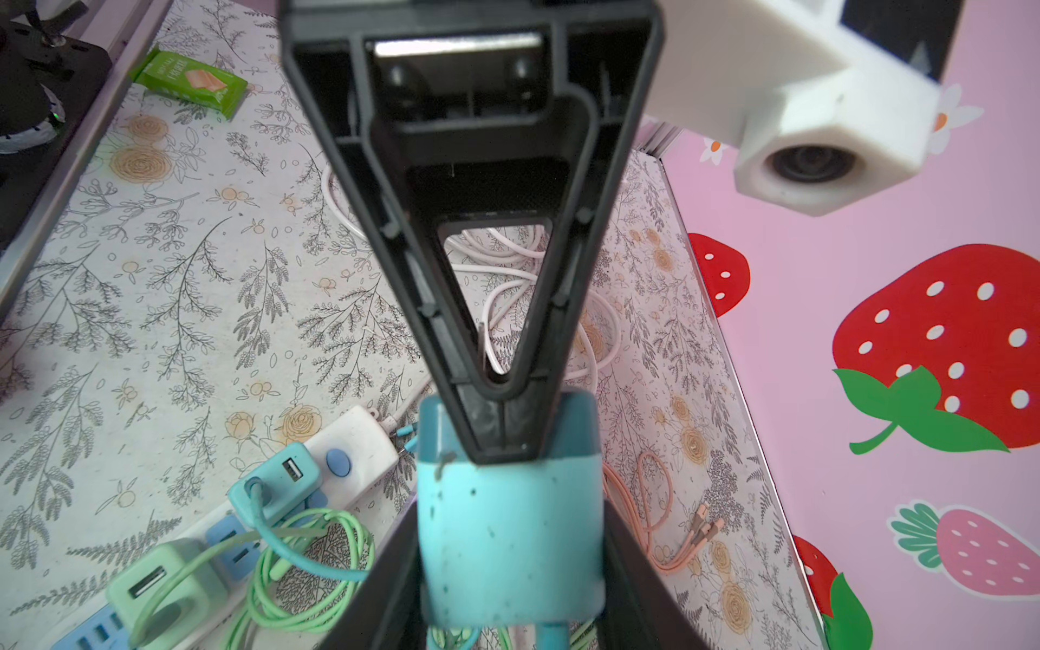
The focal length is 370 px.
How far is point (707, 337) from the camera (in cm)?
53.3
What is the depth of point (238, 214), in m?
0.33
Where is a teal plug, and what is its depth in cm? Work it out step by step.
Pixel: (509, 534)
Endpoints: (418, 526), (603, 518)
Apparent size = √((603 - 418)² + (526 - 518)²) = 185 px
Actual size ≈ 4.0 cm
Depth = focal length · actual size / apparent size = 370 · 4.0 / 185 = 8.0 cm
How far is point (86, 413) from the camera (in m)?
0.24
